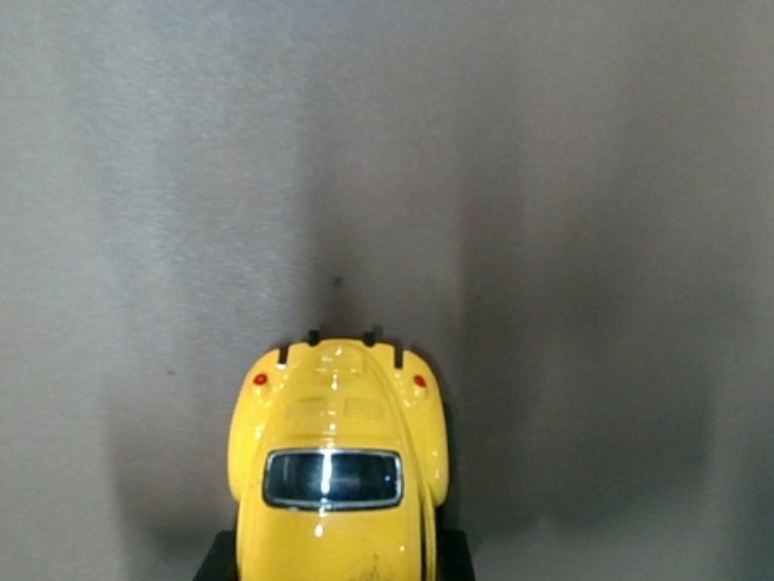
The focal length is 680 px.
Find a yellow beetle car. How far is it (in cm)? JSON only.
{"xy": [335, 453], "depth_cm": 12.6}
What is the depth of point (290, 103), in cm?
14.1
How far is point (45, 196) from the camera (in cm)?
14.2
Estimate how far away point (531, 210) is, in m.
0.148
